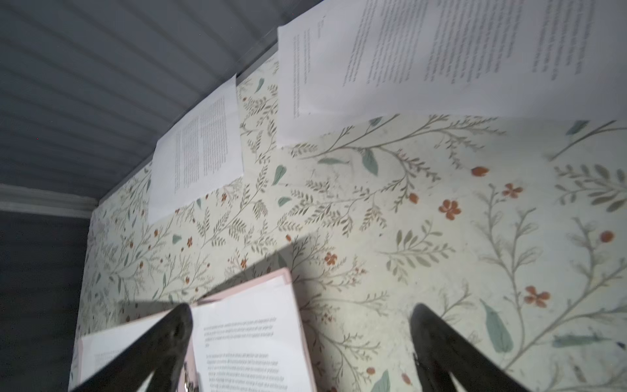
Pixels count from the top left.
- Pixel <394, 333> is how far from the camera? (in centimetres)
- About 20.5 centimeters.
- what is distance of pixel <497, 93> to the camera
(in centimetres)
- About 19.9 centimeters.
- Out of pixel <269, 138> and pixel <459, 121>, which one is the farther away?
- Pixel <269, 138>.
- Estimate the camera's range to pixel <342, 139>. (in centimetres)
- About 27.6 centimeters.
